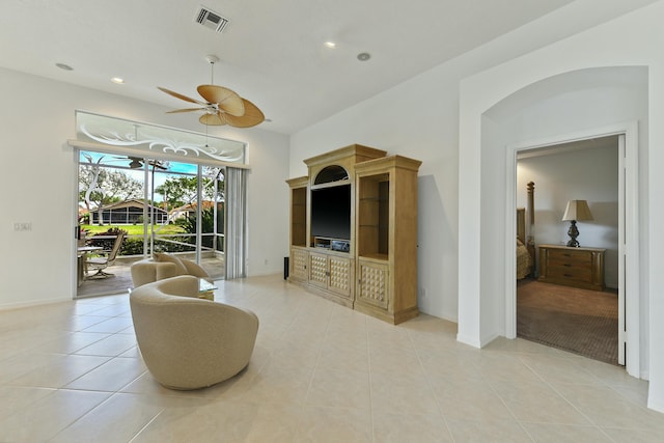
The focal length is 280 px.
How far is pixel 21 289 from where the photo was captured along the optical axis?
3988 mm

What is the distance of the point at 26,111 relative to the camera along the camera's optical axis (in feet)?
13.2

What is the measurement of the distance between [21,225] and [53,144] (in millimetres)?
1271

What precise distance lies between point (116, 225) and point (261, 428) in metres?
5.05

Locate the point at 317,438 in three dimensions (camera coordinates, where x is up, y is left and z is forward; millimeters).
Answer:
(-1295, 84, 1650)

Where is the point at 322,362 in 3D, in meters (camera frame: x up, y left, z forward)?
(-1.29, 0.09, 2.53)

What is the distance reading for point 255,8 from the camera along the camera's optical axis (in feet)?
8.76

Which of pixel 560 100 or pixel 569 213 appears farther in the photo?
pixel 569 213

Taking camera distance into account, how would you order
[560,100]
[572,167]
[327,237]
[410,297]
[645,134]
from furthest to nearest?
[572,167]
[327,237]
[410,297]
[560,100]
[645,134]

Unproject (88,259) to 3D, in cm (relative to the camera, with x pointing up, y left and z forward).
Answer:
(-74, 469, 532)

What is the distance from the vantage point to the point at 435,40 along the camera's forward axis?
317 cm

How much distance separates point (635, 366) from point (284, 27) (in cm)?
450

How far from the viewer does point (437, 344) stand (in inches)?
115

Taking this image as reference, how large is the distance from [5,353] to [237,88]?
13.4 feet

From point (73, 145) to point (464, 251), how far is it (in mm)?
5820

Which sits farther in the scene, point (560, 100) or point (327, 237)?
point (327, 237)

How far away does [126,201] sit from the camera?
5031 millimetres

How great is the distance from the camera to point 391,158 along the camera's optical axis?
11.4ft

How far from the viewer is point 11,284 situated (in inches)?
155

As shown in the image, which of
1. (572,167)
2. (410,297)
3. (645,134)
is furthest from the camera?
(572,167)

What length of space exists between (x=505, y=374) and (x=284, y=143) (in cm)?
597

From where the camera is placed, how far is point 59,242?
425 cm

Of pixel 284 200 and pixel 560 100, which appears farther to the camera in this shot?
pixel 284 200
